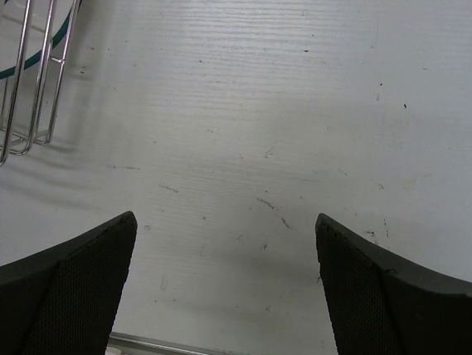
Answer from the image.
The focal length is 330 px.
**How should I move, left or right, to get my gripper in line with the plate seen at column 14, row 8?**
It's left for the plate seen at column 14, row 8.

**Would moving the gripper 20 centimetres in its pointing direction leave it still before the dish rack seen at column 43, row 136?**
nope

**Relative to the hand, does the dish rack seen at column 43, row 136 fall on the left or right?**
For the dish rack seen at column 43, row 136, it's left.

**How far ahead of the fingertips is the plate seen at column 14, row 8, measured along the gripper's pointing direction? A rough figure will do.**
Close to 18 centimetres.

